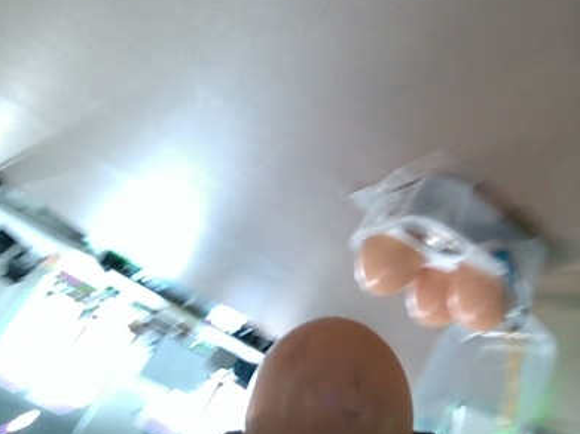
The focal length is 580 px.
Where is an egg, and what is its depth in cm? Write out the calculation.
Pixel: (327, 425)
Edge pixels: (246, 426), (411, 426)
Size in the image = 411 - 246 = 165 px
Real size ~ 4.3 cm
Depth = focal length * real size / size in the image = 580 * 4.3 / 165 = 15.1 cm
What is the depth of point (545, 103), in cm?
23.4
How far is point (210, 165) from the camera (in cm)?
51.8
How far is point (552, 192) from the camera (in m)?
0.29
